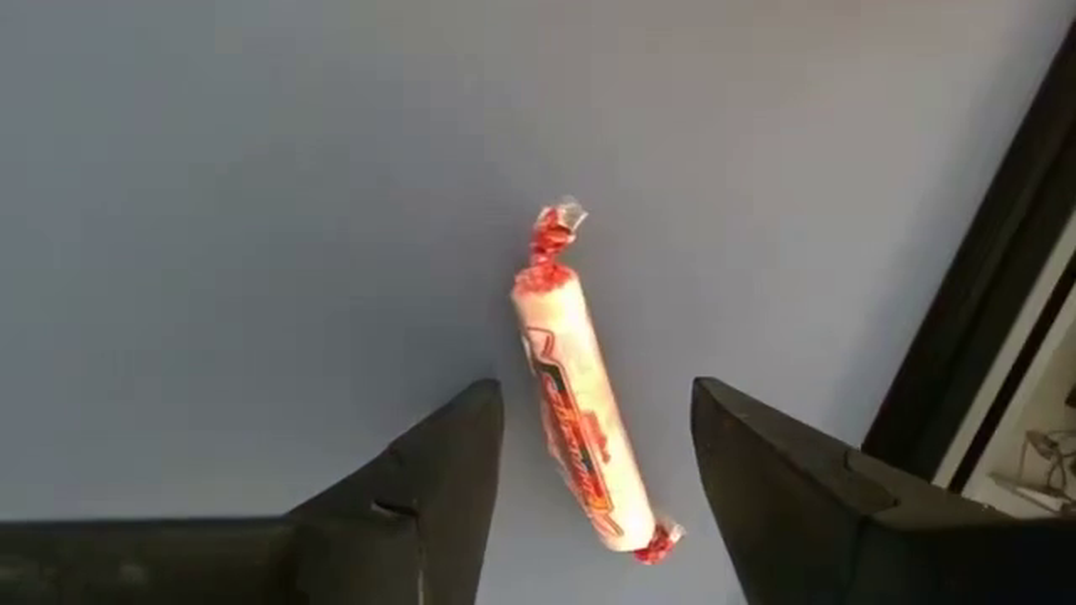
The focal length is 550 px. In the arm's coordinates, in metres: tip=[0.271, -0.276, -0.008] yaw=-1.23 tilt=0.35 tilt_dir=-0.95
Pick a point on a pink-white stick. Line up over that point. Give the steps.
Pink-white stick: at (580, 400)
Where the gripper would land: (593, 397)
Error right in the image: about -0.007 m
Error up in the image: about 0.005 m
Image right, in the arm's axes = (cos(yaw), sin(yaw)) = (cos(-1.23), sin(-1.23)) = (0.334, -0.942)
Image up, in the arm's axes = (-sin(yaw), cos(yaw)) = (0.942, 0.334)
Move = error right * image right + error up * image up = -0.007 * (0.334, -0.942) + 0.005 * (0.942, 0.334) = (0.002, 0.008) m
Target = tip + move = (0.271, -0.276) + (0.002, 0.008) = (0.273, -0.268) m
Distance to move = sqrt(0.002^2 + 0.008^2) = 0.008 m
Already lined up (within 0.02 m)? 0.008 < 0.02, so yes
